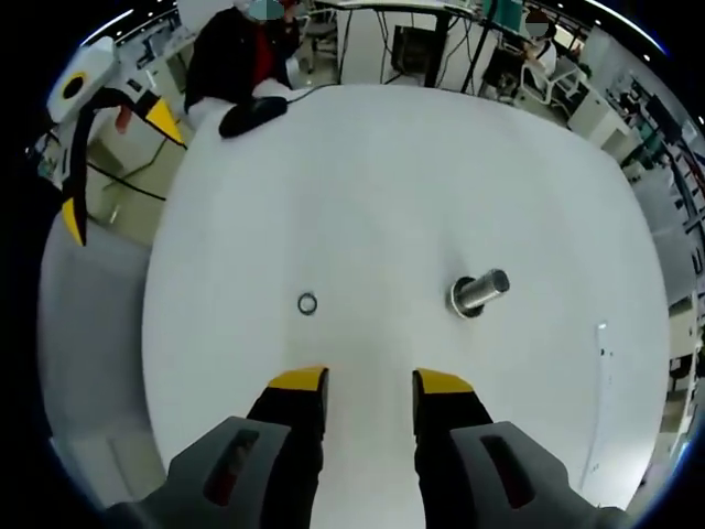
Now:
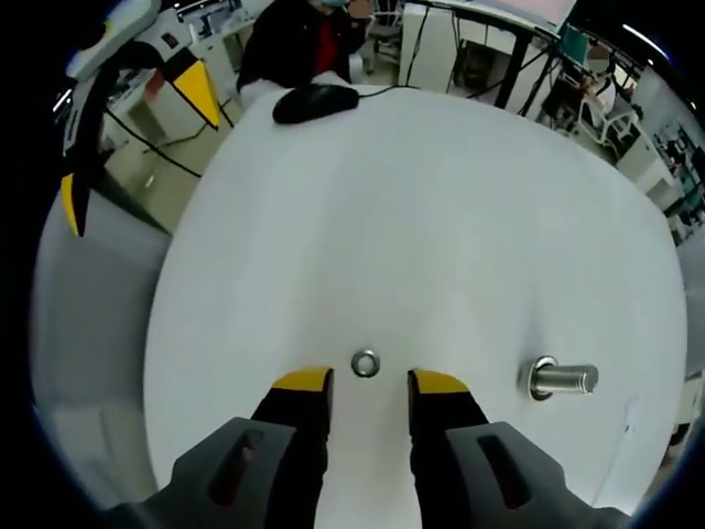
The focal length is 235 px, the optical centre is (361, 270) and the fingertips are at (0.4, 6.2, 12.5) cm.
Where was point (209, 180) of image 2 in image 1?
[174, 200]
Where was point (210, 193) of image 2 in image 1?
[178, 211]
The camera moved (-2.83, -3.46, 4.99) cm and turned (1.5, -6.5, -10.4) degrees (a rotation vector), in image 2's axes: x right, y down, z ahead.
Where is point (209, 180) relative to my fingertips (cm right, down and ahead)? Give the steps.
In image 1: (174, 200)
Lens distortion: too large to triangulate
Depth by eye ≈ 21.0 cm
Right of the camera ≈ -17.1 cm
Down from the camera ≈ -10.1 cm
Offset = (right, down, depth) - fingertips = (-17.1, -10.1, 21.0) - (0.4, 6.2, 12.5) = (-17.5, -16.3, 8.5) cm
Is that point where the fingertips would close? no
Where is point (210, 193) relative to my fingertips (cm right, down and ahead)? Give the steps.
In image 1: (178, 211)
Lens distortion: too large to triangulate
Depth by eye ≈ 20.3 cm
Right of the camera ≈ -16.0 cm
Down from the camera ≈ -8.2 cm
Offset = (right, down, depth) - fingertips = (-16.0, -8.2, 20.3) - (0.4, 6.2, 12.5) = (-16.4, -14.4, 7.8) cm
Is that point where the fingertips would close? no
